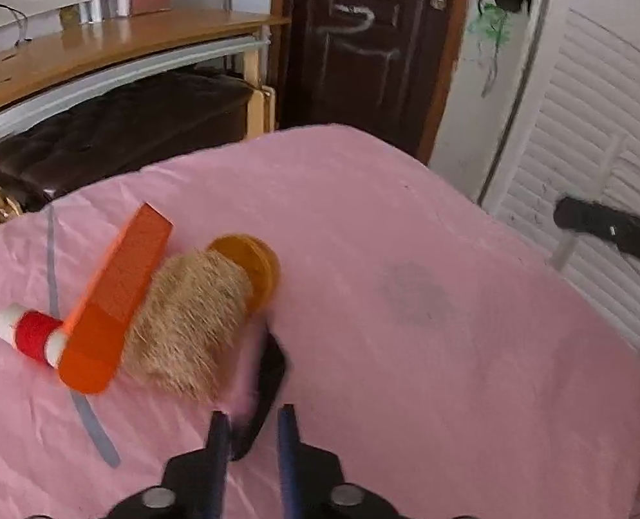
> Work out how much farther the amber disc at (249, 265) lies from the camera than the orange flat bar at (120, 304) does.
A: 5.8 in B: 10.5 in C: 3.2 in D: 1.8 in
D
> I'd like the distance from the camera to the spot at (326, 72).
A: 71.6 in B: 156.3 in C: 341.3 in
A
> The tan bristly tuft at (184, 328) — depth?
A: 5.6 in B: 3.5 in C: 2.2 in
A
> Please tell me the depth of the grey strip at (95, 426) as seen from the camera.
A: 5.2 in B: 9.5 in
A
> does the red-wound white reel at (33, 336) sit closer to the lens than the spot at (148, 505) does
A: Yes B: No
B
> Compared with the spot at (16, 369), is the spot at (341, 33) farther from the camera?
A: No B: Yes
B
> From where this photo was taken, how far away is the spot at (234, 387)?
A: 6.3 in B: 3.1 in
A
